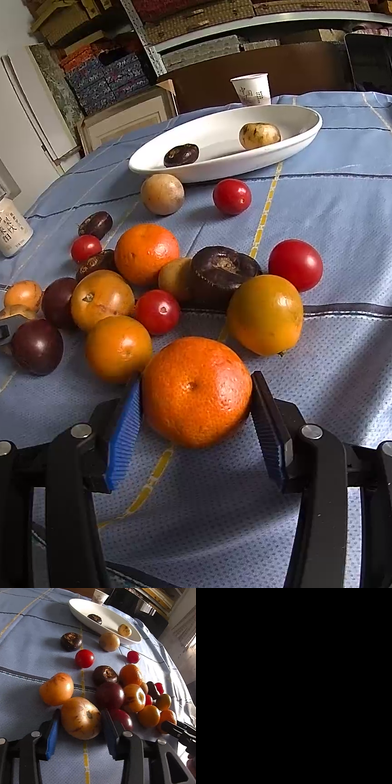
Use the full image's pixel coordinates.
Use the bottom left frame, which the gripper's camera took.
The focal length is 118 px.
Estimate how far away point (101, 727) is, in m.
0.112
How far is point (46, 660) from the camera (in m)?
0.169
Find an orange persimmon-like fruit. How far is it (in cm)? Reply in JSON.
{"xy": [56, 691], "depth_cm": 11.4}
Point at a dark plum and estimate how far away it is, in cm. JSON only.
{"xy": [109, 695], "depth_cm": 13.8}
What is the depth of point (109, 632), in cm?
22.5
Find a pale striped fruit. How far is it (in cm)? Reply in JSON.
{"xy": [81, 719], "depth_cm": 9.9}
